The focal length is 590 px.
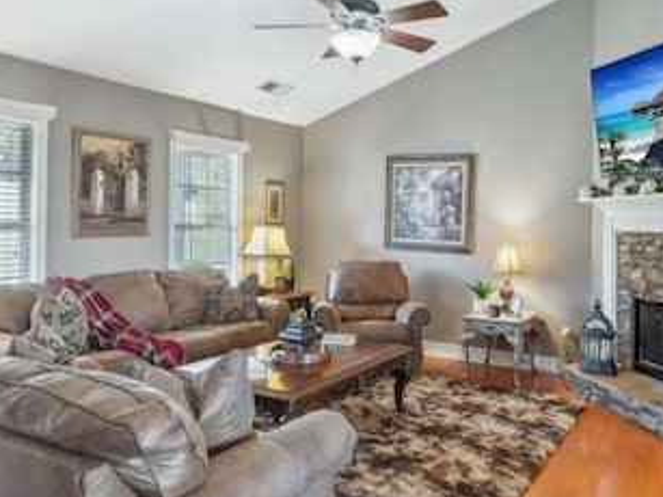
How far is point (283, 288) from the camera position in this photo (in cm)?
634

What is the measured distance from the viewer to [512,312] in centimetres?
541

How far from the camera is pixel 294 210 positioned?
276 inches

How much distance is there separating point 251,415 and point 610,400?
3.33 meters

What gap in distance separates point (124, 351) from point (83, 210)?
1486mm

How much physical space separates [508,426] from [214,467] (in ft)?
9.06

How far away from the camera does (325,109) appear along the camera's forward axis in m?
6.64

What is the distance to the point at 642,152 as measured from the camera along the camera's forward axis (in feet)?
14.1

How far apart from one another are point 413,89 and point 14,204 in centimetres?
386

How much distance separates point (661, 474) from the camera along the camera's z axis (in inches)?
130

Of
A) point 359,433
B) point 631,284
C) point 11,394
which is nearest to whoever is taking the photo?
point 11,394

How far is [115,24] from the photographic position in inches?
164

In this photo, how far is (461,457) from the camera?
11.5ft

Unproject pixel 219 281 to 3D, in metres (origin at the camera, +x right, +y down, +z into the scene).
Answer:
(-0.96, 0.28, 5.25)

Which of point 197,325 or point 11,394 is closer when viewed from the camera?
point 11,394

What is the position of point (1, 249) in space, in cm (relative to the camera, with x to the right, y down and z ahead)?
(-237, -1, 445)

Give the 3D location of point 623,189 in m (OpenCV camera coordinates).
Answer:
(2.30, -0.47, 4.42)

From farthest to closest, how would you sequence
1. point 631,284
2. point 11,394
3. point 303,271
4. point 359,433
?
point 303,271 → point 631,284 → point 359,433 → point 11,394

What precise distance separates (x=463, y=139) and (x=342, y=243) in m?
1.85

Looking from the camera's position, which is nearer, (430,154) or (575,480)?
(575,480)

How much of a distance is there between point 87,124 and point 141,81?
613 millimetres

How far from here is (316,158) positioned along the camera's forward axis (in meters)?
6.95

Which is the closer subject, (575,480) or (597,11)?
(575,480)
